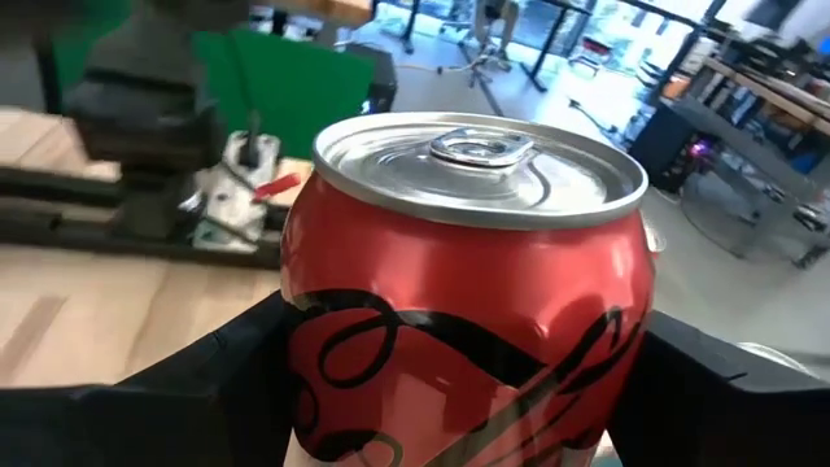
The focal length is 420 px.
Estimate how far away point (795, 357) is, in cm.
191.3
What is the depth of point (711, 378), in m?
0.06
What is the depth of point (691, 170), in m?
2.88
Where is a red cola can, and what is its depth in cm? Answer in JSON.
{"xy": [468, 266], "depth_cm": 6.3}
